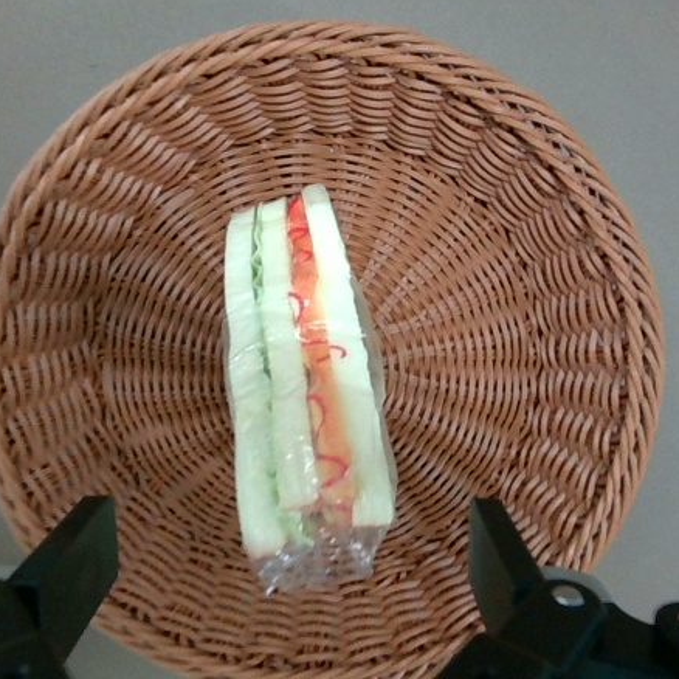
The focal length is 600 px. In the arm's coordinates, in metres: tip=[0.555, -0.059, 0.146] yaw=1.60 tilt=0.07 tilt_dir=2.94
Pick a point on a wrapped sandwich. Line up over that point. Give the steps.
Wrapped sandwich: at (306, 394)
Where the gripper would land: (301, 478)
Gap right in the picture ≈ 0.002 m
Gap up in the picture ≈ 0.022 m
Picture right, in the arm's axes = (cos(yaw), sin(yaw)) = (cos(1.60), sin(1.60)) = (-0.029, 1.000)
Picture up, in the arm's axes = (-sin(yaw), cos(yaw)) = (-1.000, -0.029)
Move = gap right * picture right + gap up * picture up = 0.002 * (-0.029, 1.000) + 0.022 * (-1.000, -0.029) = (-0.022, 0.001) m
Goal = tip + move = (0.555, -0.059) + (-0.022, 0.001) = (0.533, -0.058) m
Length of the move = sqrt((-0.022)^2 + 0.001^2) = 0.022 m
Lined up to begin with (within 0.02 m)? 0.022 >= 0.02, so no
